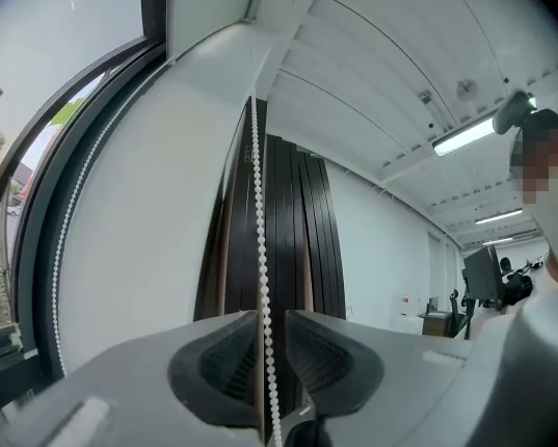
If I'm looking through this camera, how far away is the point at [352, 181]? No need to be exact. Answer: ~2.0 metres
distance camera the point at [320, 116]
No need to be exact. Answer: ~1.5 metres
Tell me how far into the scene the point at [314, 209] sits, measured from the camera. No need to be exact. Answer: ~0.5 metres
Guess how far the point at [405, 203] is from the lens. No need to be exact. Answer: ~2.4 metres
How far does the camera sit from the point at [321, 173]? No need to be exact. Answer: ~0.6 metres
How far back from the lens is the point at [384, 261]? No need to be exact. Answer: ~1.9 metres
